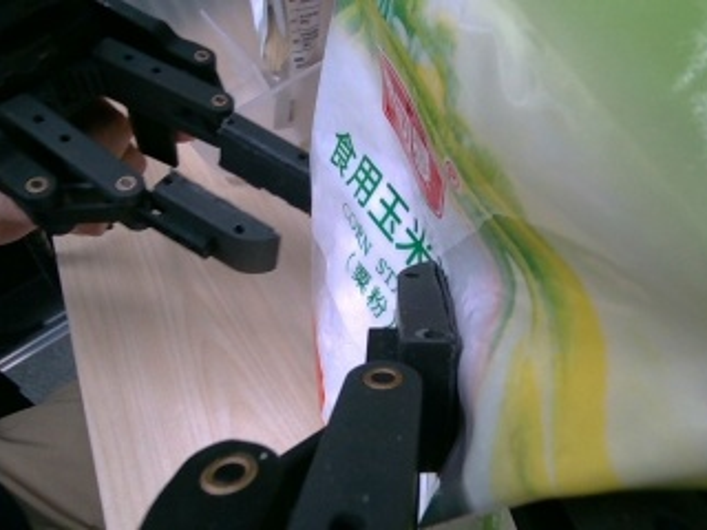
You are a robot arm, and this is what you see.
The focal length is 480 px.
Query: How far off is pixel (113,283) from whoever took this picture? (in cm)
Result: Its depth is about 31.2 cm.
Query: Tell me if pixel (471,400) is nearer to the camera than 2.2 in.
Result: No.
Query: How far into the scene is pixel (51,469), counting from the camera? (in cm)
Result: Close to 33.8 cm.
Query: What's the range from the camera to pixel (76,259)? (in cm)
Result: Somewhere near 33.9 cm.
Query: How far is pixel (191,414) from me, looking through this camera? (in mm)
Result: I'd estimate 236 mm.
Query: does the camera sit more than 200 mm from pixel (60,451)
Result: Yes.
